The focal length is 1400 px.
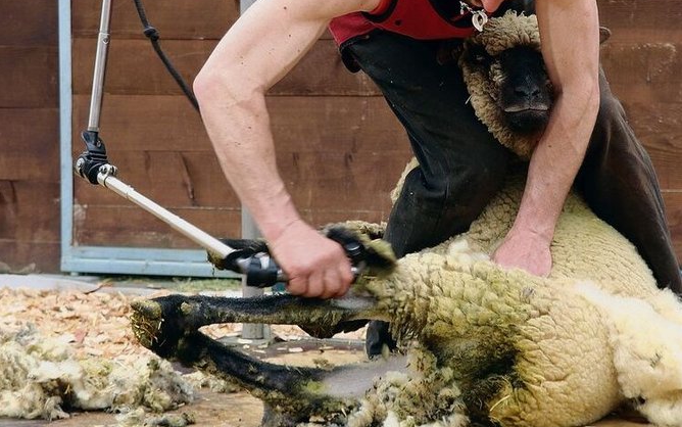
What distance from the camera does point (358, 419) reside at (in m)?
2.96

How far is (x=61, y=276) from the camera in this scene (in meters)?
5.67

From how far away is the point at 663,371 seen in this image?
2.99 m

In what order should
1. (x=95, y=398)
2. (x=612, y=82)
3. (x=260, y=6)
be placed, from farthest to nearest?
(x=612, y=82), (x=95, y=398), (x=260, y=6)

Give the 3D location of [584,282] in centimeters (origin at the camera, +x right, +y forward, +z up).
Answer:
(54, 309, -15)

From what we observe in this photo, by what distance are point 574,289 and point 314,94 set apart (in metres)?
2.45

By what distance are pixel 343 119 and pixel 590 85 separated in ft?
7.29

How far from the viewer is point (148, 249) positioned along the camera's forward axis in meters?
5.57

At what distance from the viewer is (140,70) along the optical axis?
216 inches

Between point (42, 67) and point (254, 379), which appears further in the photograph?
point (42, 67)

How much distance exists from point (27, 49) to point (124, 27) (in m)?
0.44

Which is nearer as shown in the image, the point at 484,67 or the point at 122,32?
the point at 484,67

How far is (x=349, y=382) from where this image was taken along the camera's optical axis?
3.27 m

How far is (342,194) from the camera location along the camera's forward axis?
532cm

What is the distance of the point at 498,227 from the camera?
10.8ft

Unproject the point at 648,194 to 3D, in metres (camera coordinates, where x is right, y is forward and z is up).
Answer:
(0.76, 3.42, 0.05)

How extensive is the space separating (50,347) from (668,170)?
7.84ft

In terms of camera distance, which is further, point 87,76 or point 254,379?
point 87,76

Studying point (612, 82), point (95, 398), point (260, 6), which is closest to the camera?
point (260, 6)

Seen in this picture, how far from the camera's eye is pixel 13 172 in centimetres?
573

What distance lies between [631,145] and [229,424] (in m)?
1.17

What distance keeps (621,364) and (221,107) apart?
1.02 metres

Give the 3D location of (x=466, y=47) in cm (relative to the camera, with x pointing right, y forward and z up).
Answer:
(29, 327, 39)
